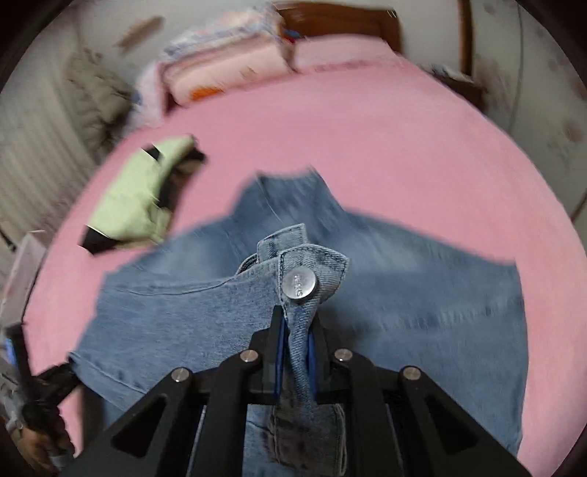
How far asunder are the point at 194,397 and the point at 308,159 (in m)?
0.40

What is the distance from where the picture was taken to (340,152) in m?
0.38

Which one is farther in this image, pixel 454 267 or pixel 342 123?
pixel 342 123

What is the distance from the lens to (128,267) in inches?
12.29

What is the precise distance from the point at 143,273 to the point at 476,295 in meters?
0.45

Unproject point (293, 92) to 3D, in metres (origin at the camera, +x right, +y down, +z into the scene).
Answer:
(-0.002, -0.568, 0.656)

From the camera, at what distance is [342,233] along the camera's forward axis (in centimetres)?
26.7

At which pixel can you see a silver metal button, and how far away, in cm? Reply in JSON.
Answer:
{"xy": [299, 284], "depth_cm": 10.2}

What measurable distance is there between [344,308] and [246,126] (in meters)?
0.54

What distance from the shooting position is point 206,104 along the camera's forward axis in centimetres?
80.8

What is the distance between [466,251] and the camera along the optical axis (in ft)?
0.73

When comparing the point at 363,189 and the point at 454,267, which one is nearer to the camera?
the point at 454,267

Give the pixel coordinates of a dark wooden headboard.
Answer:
(330, 22)

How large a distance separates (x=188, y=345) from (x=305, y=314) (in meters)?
0.18

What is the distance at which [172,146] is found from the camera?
407 mm

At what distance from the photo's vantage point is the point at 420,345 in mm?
179

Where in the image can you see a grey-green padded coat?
(95, 95)

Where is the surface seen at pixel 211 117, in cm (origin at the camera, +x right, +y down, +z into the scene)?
(-29.1, -47.5, 65.6)

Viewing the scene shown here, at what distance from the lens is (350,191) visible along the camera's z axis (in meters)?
0.32

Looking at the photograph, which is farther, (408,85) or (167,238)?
(408,85)
